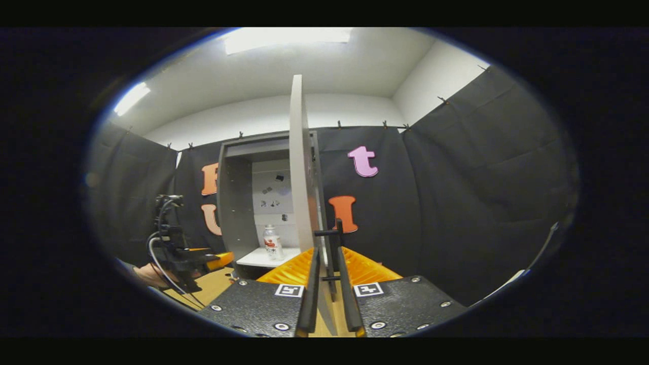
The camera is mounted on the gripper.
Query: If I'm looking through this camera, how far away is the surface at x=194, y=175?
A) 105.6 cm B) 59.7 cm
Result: A
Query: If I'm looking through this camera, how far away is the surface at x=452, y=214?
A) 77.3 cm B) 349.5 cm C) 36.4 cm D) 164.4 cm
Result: A
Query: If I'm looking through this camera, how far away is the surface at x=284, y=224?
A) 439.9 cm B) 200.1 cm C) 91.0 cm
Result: C
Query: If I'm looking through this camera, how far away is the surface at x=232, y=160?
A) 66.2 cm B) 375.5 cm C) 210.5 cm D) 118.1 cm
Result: A
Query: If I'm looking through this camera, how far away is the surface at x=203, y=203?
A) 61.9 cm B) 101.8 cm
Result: B
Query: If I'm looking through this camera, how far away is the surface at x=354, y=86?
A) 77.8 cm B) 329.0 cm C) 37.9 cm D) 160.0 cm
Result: D
